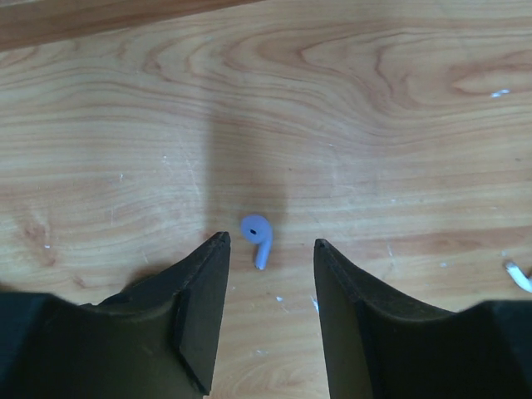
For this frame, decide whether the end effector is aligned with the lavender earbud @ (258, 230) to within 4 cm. Yep.
